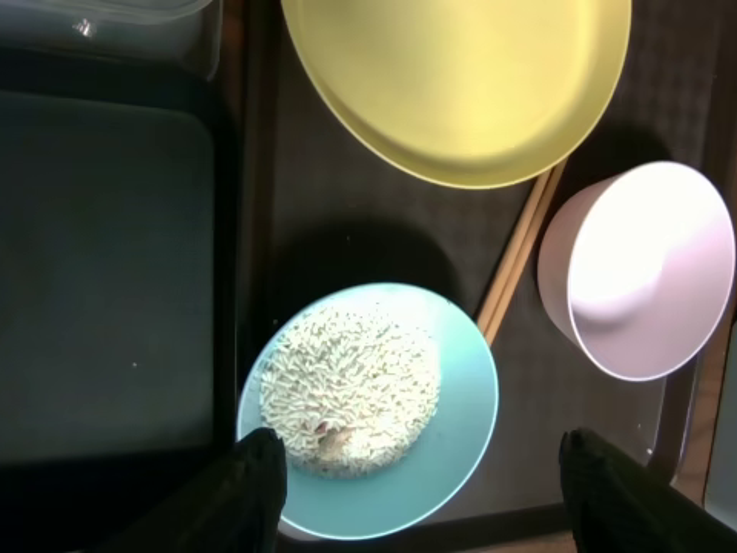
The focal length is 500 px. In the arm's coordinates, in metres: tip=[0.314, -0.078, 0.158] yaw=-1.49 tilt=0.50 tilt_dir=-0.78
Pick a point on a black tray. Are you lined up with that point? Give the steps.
Black tray: pixel (39, 504)
Spot straight below the gripper: (291, 301)
Error right in the picture ≈ -0.112 m
Error up in the picture ≈ -0.085 m
Picture right, in the arm's axes = (cos(yaw), sin(yaw)) = (cos(-1.49), sin(-1.49)) = (0.081, -0.997)
Picture up, in the arm's axes = (-sin(yaw), cos(yaw)) = (0.997, 0.081)
Move = error right * picture right + error up * picture up = -0.112 * (0.081, -0.997) + (-0.085) * (0.997, 0.081) = (-0.094, 0.105) m
Goal = tip + move = (0.314, -0.078) + (-0.094, 0.105) = (0.220, 0.027) m
Length of the move = sqrt((-0.094)^2 + 0.105^2) = 0.141 m
Lined up (within 0.02 m)? 0.141 >= 0.02, so no
